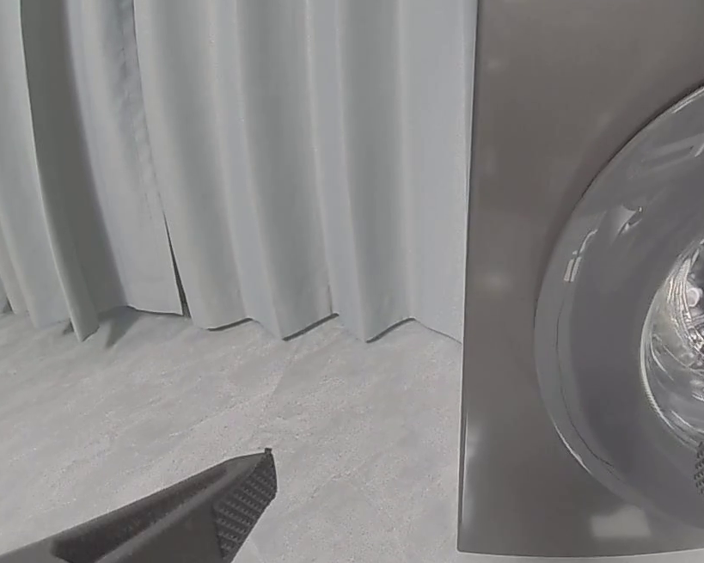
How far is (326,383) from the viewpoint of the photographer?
96.2cm

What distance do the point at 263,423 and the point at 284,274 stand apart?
1.049ft

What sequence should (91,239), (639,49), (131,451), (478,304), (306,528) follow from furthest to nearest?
(91,239), (131,451), (306,528), (478,304), (639,49)

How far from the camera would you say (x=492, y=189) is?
31.6 cm

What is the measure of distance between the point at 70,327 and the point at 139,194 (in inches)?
19.08

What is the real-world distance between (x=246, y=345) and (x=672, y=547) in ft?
3.13

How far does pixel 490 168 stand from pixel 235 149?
2.312 ft

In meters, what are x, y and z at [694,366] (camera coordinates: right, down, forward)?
(0.368, 0.105, 0.398)

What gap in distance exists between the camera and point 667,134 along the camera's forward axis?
0.738ft

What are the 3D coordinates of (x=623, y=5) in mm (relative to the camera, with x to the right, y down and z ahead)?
(167, -180, 220)

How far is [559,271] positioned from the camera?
298 millimetres

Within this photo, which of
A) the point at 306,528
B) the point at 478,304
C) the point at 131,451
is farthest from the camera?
the point at 131,451

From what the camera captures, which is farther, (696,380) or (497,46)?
(696,380)

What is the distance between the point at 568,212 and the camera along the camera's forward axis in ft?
1.00

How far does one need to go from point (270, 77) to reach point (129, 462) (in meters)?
0.76

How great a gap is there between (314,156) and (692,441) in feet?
2.69

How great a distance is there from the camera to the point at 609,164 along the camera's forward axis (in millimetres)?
251

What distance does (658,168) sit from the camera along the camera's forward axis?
240mm

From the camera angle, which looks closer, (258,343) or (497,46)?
(497,46)

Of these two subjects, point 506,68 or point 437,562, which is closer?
point 506,68

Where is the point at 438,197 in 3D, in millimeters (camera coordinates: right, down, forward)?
(162, -160, 835)

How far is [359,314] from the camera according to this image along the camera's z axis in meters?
1.01

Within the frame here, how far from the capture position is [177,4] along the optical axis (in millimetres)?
788
